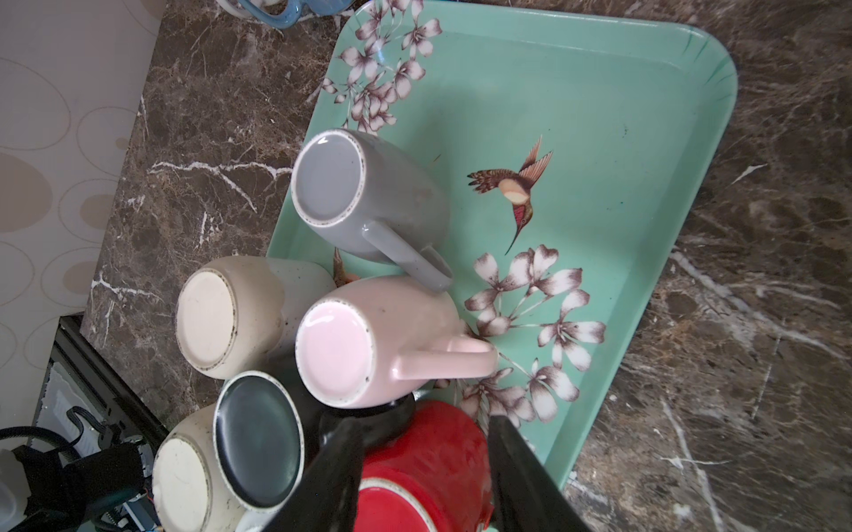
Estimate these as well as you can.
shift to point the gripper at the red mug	left: 0.1 cm, down: 8.0 cm
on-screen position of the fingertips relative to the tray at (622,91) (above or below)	below
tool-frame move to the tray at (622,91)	right: 13.5 cm, up: 9.6 cm, forward: 17.1 cm
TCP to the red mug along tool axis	2.7 cm
